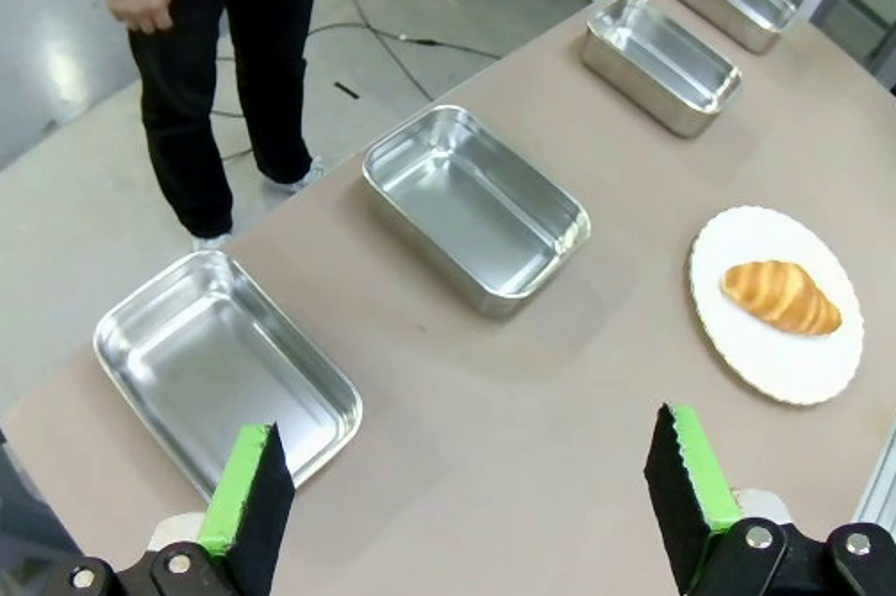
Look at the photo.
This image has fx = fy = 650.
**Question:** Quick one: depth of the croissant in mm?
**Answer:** around 556 millimeters

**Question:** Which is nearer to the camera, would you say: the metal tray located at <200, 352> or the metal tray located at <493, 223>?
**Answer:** the metal tray located at <200, 352>

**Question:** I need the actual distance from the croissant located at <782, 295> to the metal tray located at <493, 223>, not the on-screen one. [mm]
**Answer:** around 292 millimeters

